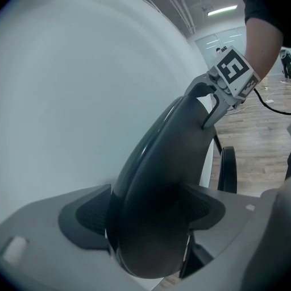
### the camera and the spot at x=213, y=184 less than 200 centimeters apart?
yes

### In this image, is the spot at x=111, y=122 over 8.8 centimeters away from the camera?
yes

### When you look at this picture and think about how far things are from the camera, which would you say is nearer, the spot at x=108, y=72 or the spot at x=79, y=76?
the spot at x=79, y=76

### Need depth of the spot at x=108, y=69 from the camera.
12 centimeters

